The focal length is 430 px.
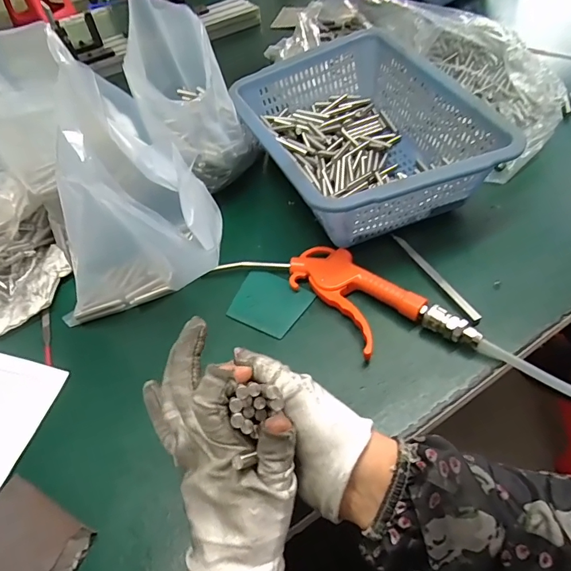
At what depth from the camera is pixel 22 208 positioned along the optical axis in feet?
1.620

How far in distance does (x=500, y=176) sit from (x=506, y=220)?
0.081m

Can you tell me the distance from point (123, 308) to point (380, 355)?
26.9 centimetres

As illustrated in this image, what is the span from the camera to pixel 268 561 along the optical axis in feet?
0.810

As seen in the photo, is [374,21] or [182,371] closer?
[182,371]

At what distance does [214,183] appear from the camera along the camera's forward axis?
0.544 metres

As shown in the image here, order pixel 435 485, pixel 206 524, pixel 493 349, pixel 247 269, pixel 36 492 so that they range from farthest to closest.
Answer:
pixel 247 269 > pixel 493 349 > pixel 36 492 > pixel 206 524 > pixel 435 485

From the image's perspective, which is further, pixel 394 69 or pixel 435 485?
pixel 394 69

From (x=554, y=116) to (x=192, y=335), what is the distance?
1.869 feet

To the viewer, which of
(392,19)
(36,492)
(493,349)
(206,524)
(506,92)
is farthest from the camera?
(392,19)

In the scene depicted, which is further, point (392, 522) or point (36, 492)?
point (36, 492)

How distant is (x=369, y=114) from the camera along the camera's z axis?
0.624 meters

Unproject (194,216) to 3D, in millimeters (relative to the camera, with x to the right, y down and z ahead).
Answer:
(-72, -54, 340)

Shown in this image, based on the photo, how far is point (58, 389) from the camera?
39.9 cm

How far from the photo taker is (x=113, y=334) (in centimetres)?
44.4

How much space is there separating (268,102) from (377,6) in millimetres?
363

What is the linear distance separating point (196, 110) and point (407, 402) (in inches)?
12.99

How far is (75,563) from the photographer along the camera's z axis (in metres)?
0.306

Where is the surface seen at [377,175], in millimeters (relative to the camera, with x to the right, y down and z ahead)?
(113, -136, 531)

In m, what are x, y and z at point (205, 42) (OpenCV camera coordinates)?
(-0.081, -0.245, 0.435)

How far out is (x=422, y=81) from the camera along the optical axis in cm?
52.9

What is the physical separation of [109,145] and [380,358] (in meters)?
0.295

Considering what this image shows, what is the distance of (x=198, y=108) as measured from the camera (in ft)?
1.361
